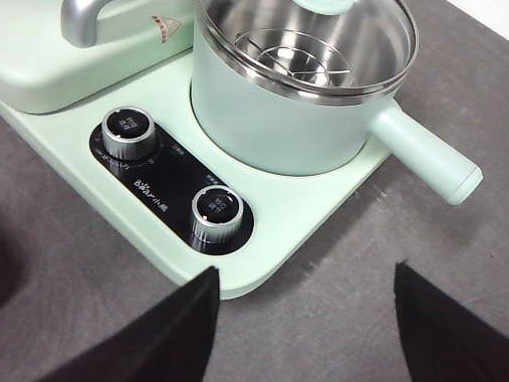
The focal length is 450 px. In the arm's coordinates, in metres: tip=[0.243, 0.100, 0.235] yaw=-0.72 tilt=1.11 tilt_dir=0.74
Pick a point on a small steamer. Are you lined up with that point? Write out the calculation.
Small steamer: at (298, 82)
Going straight down, the gripper lands: below the image
Offset right in the image ≈ 0.007 m
Offset up in the image ≈ 0.159 m
Image right, in the arm's axes = (cos(yaw), sin(yaw)) = (cos(-0.72), sin(-0.72)) = (0.752, -0.659)
Image up, in the arm's axes = (-sin(yaw), cos(yaw)) = (0.659, 0.752)
Move = offset right * image right + offset up * image up = 0.007 * (0.752, -0.659) + 0.159 * (0.659, 0.752) = (0.110, 0.115) m
Target = tip + move = (0.243, 0.100) + (0.110, 0.115) = (0.353, 0.215) m
Length of the move = sqrt(0.110^2 + 0.115^2) = 0.159 m
Lined up (within 0.02 m)? 0.159 >= 0.02, so no
